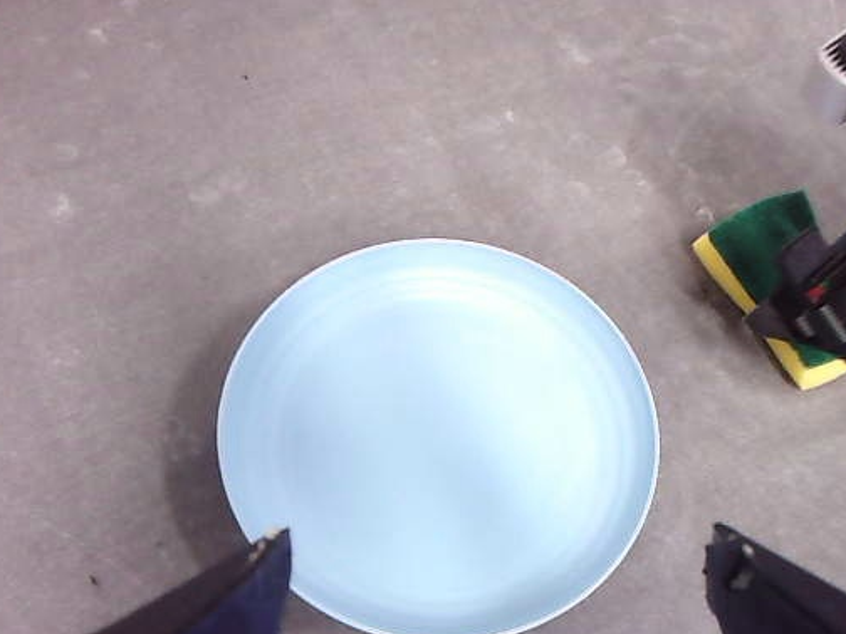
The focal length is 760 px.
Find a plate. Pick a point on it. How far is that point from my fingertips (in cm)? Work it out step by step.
Where the fingertips would meet: pixel (505, 581), depth ≈ 12.3 cm
Plate: pixel (438, 438), depth ≈ 37.0 cm
Forward = object depth − fingertip depth = 37.0 − 12.3 = 24.7 cm
Right of the fingertips ≈ -3.1 cm
Down from the fingertips ≈ -1.0 cm
Total distance = √(forward² + right² + down²) = √(24.7² + (-3.1)² + (-1.0)²) = 24.9 cm
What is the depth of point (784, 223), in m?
0.414
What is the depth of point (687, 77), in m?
0.515
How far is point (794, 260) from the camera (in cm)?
36.5
